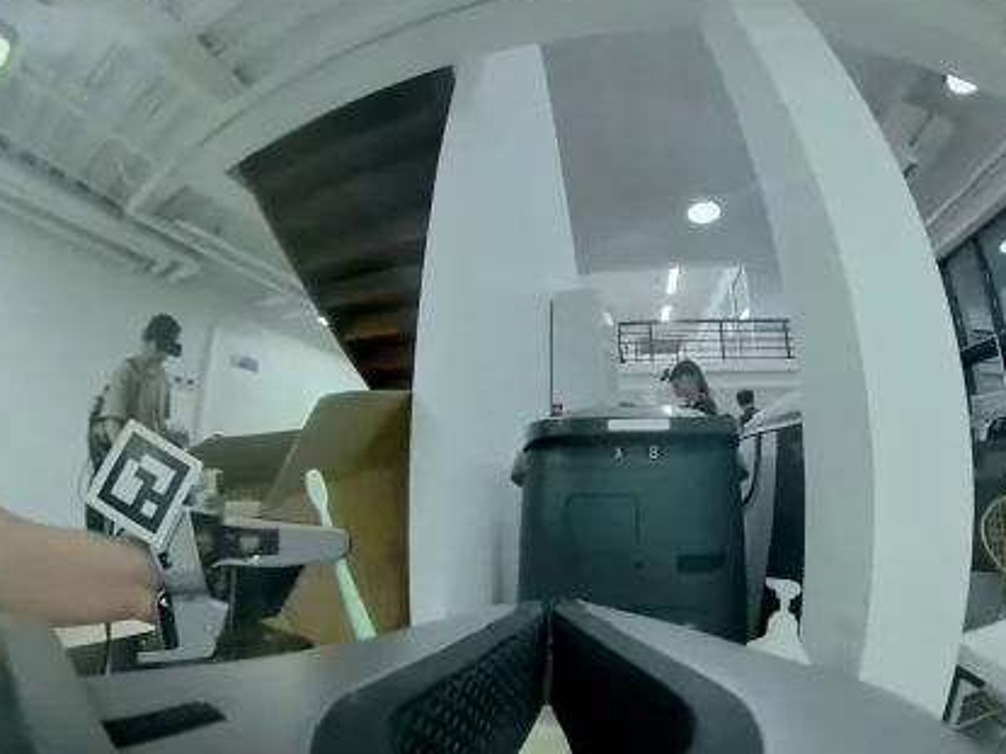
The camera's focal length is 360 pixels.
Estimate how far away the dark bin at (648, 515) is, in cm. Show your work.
Actual size: about 52.3 cm
Edge pixels: (522, 524), (742, 524)
Size in the image = 742 - 522 = 220 px
Depth = focal length * actual size / size in the image = 360 * 52.3 / 220 = 85.6 cm
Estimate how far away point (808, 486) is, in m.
0.647
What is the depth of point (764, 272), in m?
5.888
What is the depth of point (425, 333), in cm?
84.9
